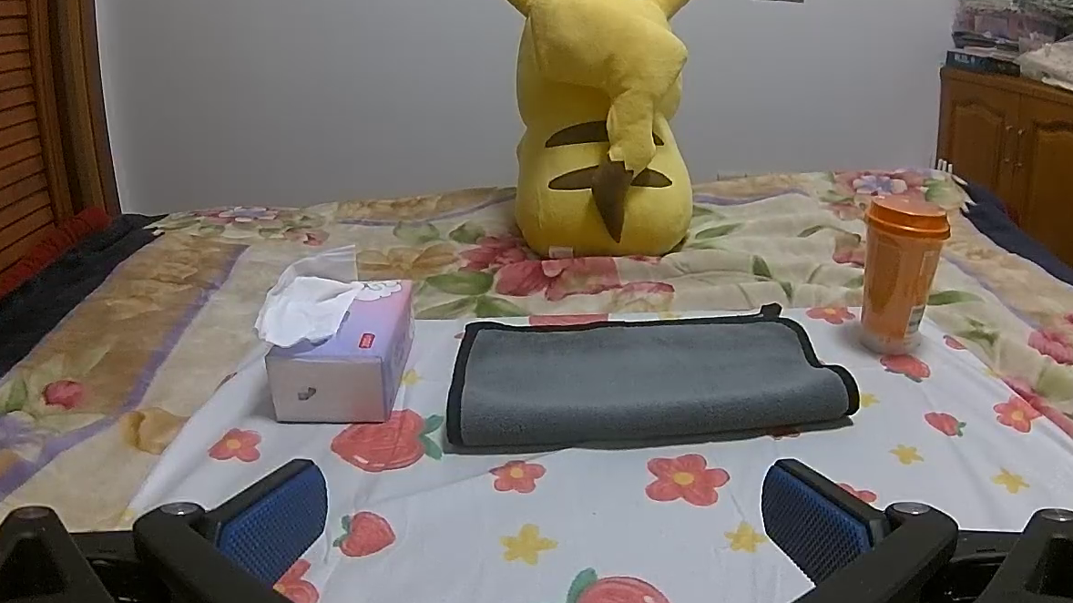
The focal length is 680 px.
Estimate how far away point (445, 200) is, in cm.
111.1
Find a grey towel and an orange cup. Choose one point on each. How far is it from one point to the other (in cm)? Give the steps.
Grey towel: at (712, 375), depth: about 52.1 cm
Orange cup: at (904, 227), depth: about 52.6 cm
Offset in the image plane: about 21.7 cm
Depth offset = 52.6 - 52.1 = 0.5 cm
Straight-line distance = sqrt(offset in the image plane^2 + depth offset^2) = sqrt(21.7^2 + 0.5^2) = 21.7 cm
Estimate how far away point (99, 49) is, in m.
1.589
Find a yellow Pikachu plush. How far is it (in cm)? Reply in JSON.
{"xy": [600, 58], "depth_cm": 76.9}
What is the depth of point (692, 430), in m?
0.463
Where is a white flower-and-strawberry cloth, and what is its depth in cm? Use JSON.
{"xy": [576, 547], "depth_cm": 36.7}
